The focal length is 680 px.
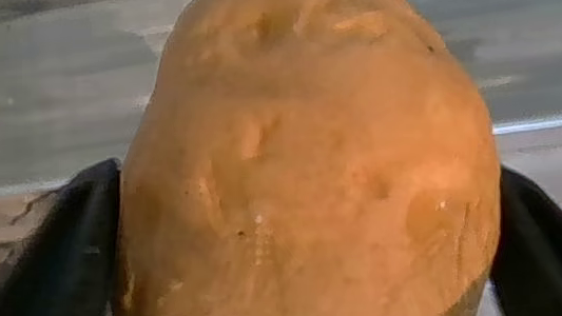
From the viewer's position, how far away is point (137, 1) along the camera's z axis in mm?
218

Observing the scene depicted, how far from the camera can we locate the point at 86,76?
0.729 ft

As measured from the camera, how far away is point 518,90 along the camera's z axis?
214mm

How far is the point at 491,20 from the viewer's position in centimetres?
21.1

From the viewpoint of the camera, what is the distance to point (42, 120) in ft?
0.737

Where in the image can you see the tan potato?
(305, 222)

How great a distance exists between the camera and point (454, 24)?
8.34 inches

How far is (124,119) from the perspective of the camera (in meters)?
0.223
